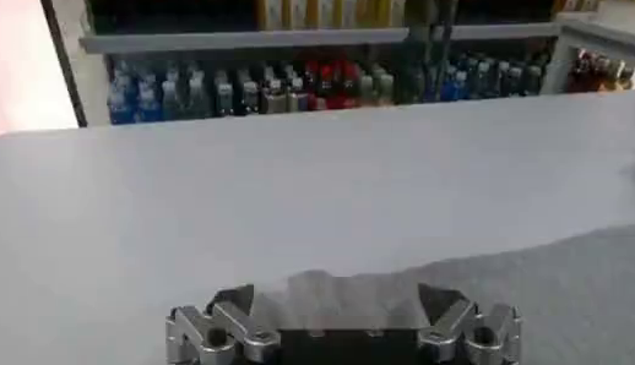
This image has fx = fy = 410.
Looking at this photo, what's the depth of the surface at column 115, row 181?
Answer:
0.324 m
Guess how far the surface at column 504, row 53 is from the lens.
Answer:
1.525 m
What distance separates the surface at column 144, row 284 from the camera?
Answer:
0.232 m
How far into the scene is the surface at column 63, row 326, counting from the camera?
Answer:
0.205 m
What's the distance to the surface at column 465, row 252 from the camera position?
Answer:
0.265 m
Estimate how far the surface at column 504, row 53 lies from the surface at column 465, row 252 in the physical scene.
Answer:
1.492 m
